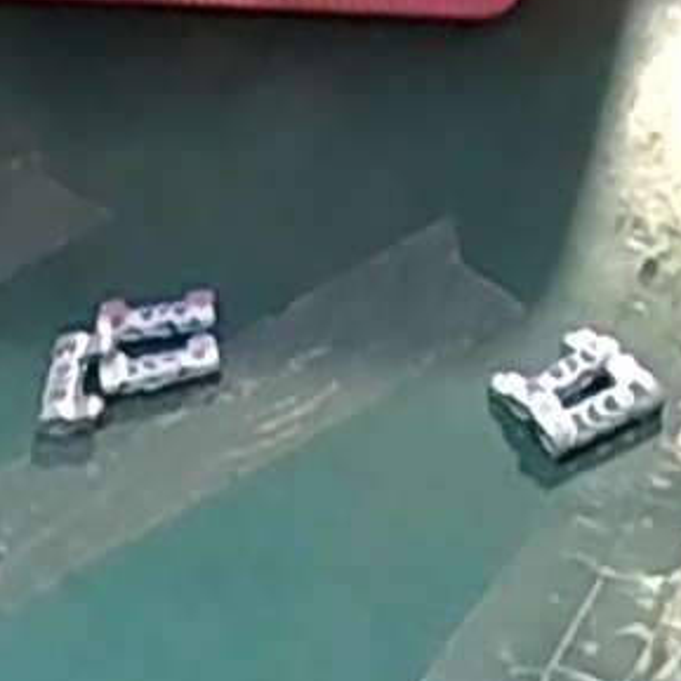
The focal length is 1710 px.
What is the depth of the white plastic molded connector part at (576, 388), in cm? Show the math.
Edges: (518, 426), (638, 361)
True size ≈ 3.2 cm
Size in pixels = √((638 - 518)² + (426 - 361)²) = 136 px
Depth = focal length · true size / size in pixels = 1710 · 3.2 / 136 = 40.2 cm
